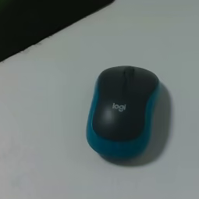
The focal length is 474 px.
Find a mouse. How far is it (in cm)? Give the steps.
Location: (122, 114)
Opposite edges: (90, 108), (152, 119)
Apparent span = √((152 - 90)² + (119 - 108)²) = 63 px
Physical span ≈ 5.2 cm
Depth = focal length · physical span / apparent span = 474 · 5.2 / 63 = 39.1 cm
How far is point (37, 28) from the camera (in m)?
0.500
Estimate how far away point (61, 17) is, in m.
0.511
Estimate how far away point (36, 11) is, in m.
0.517
